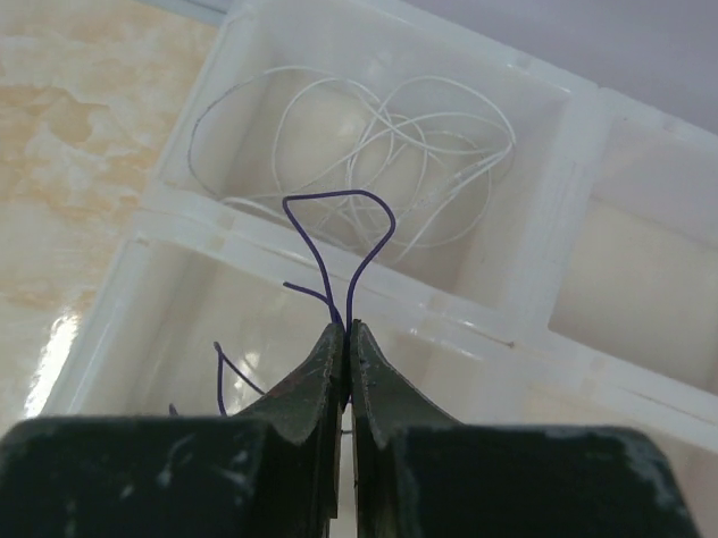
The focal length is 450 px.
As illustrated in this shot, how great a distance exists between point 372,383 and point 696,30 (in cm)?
21.3

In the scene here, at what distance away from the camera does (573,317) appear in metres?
0.26

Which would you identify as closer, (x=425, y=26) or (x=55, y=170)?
(x=425, y=26)

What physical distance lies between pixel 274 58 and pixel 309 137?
45 millimetres

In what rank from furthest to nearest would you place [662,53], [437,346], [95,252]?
[95,252]
[662,53]
[437,346]

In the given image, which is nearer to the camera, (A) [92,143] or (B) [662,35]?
(B) [662,35]

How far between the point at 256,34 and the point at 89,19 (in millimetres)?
119

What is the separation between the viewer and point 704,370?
26.3 centimetres

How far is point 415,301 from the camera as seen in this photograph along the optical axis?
0.18 m

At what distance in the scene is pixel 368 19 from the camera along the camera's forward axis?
19.5cm

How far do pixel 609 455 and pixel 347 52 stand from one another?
223mm

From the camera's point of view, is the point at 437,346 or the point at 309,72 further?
the point at 309,72

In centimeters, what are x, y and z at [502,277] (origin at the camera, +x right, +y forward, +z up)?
(6.0, 18.7, -0.4)

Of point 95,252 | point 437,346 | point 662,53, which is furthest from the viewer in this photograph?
point 95,252

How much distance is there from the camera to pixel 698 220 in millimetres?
247

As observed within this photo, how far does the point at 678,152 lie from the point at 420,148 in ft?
0.41

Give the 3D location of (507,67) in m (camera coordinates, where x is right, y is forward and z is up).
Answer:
(0.064, 0.192, 0.087)

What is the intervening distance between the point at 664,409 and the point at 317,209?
0.19 metres

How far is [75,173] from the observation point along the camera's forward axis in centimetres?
24.7

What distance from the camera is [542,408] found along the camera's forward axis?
251 mm

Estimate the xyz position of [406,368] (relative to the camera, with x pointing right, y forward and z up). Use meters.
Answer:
(0.026, 0.247, -0.055)

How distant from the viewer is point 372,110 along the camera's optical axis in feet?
0.80

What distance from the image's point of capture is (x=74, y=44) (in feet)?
0.84
